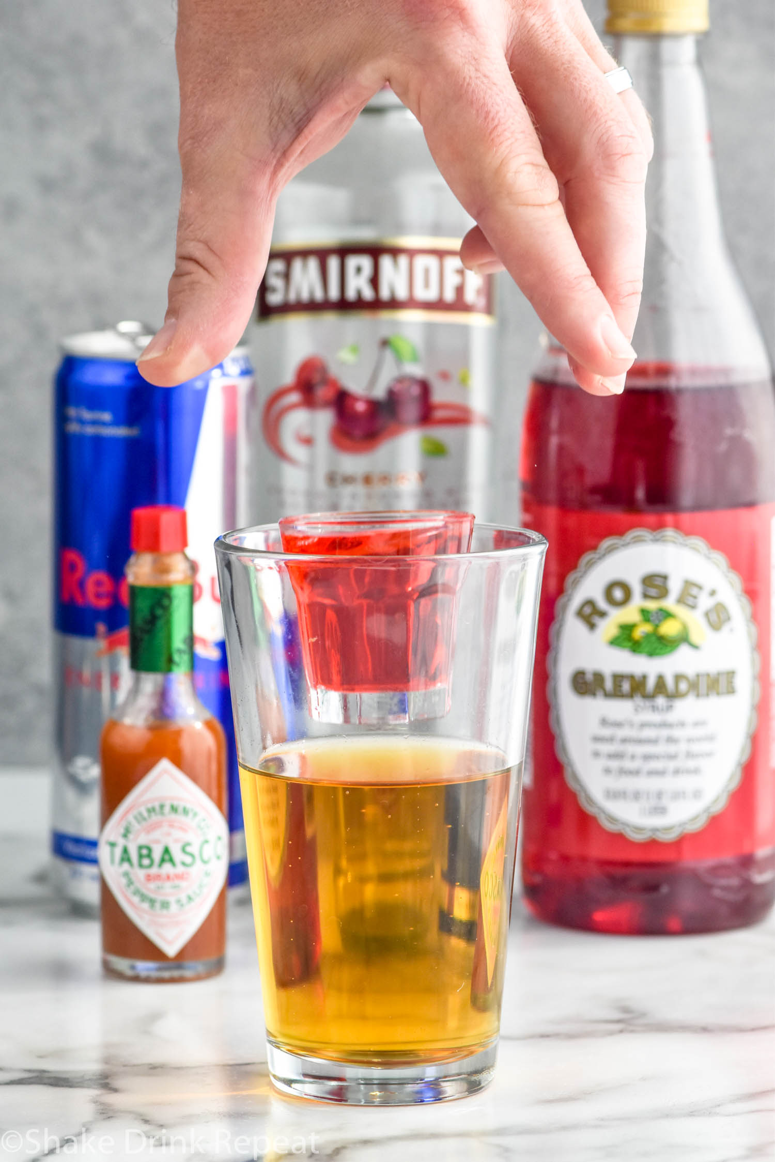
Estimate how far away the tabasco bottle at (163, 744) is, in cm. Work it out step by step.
Edges: (163, 504), (163, 983)
Actual span ≈ 14.1 cm
Apparent span = 983 − 504 = 479 px
Focal length ≈ 3040 px
Depth = focal length × actual span ÷ apparent span = 3040 × 14.1 ÷ 479 = 89.5 cm
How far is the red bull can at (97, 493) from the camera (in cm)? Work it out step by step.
Edges: (108, 329), (97, 906)
Actual span ≈ 17.8 cm
Apparent span = √((108 − 97)² + (906 − 329)²) = 577 px
Depth = focal length × actual span ÷ apparent span = 3040 × 17.8 ÷ 577 = 93.8 cm
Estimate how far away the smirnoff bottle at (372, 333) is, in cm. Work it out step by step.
Edges: (380, 93), (377, 509)
Actual span ≈ 14.1 cm
Apparent span = √((380 − 377)² + (509 − 93)²) = 416 px
Depth = focal length × actual span ÷ apparent span = 3040 × 14.1 ÷ 416 = 103.0 cm
